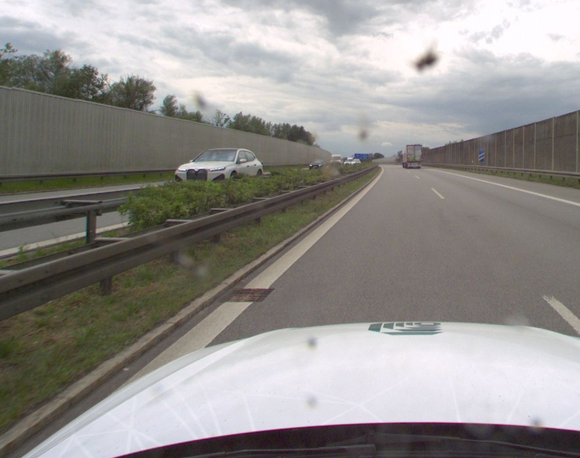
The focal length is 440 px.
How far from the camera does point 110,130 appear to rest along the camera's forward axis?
29.3 metres

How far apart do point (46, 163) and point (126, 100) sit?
67.2 meters

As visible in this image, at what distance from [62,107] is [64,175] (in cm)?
448

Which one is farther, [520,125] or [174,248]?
[520,125]

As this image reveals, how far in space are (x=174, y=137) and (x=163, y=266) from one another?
3211 cm

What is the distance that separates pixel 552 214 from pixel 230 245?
319 inches

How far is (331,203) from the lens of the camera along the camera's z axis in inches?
561

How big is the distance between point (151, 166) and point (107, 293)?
30.1m

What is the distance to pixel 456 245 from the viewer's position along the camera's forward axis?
724 centimetres

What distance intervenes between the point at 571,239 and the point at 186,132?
34856mm

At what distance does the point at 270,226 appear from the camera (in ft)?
30.4

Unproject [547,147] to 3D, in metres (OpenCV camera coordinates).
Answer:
(18.12, -5.41, 27.55)

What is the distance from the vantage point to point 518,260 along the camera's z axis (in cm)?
590

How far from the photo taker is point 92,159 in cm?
2810

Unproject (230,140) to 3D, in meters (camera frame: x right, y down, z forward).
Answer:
(-5.69, -9.25, 47.99)

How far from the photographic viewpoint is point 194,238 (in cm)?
606

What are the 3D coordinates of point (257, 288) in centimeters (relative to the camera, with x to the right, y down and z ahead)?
(-31, 68, 577)

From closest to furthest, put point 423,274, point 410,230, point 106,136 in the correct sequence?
point 423,274 → point 410,230 → point 106,136

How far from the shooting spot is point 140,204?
7.82 meters

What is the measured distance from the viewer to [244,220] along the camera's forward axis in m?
7.76

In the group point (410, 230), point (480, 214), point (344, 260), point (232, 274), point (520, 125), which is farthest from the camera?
point (520, 125)

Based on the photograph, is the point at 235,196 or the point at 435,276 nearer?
the point at 435,276

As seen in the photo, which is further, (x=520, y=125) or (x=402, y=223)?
(x=520, y=125)
